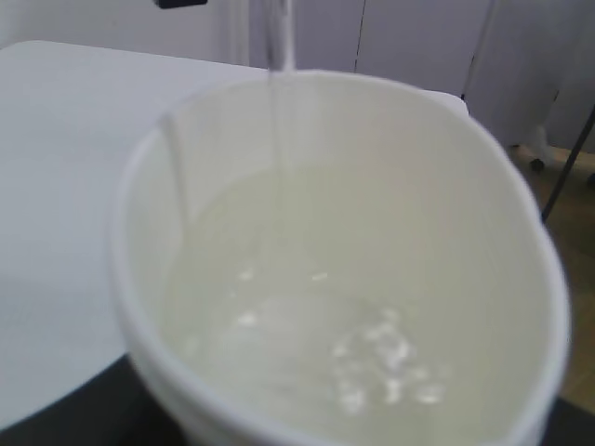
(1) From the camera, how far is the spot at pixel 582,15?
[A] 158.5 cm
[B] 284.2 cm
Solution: [A] 158.5 cm
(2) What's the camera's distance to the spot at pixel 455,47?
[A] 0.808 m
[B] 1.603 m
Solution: [B] 1.603 m
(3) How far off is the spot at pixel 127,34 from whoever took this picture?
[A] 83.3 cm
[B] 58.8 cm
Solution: [A] 83.3 cm
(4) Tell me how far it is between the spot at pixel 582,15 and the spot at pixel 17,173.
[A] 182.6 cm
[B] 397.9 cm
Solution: [A] 182.6 cm
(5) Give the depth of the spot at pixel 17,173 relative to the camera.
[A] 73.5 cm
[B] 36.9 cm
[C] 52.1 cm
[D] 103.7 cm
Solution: [B] 36.9 cm
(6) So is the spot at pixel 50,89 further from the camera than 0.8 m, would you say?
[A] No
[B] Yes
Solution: [A] No
